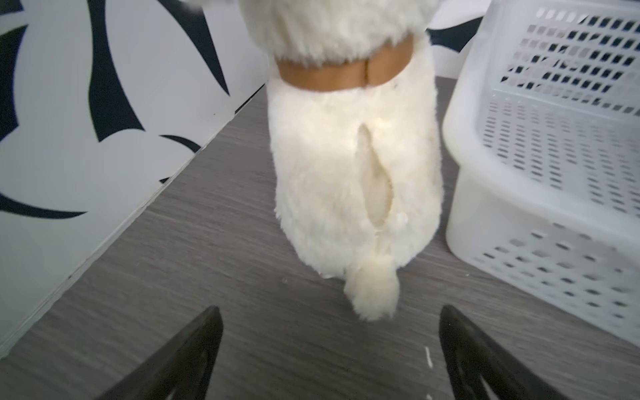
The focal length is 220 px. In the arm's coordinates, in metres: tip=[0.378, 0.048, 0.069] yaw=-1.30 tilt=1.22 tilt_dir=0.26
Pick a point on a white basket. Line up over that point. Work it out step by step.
White basket: at (543, 118)
Going straight down, the gripper lands at: (323, 346)
Offset right in the image ~ 0.273 m
Offset up in the image ~ 0.226 m
Image right, in the arm's axes = (cos(yaw), sin(yaw)) = (cos(-1.30), sin(-1.30)) = (0.267, -0.964)
Image up, in the arm's axes = (-sin(yaw), cos(yaw)) = (0.964, 0.267)
Move = offset right * image right + offset up * image up = 0.273 * (0.267, -0.964) + 0.226 * (0.964, 0.267) = (0.291, -0.203) m
Goal = tip + move = (0.378, 0.048) + (0.291, -0.203) = (0.669, -0.155) m
Length of the move = sqrt(0.291**2 + (-0.203)**2) = 0.355 m
Already lined up (within 0.02 m)? 0.355 >= 0.02, so no
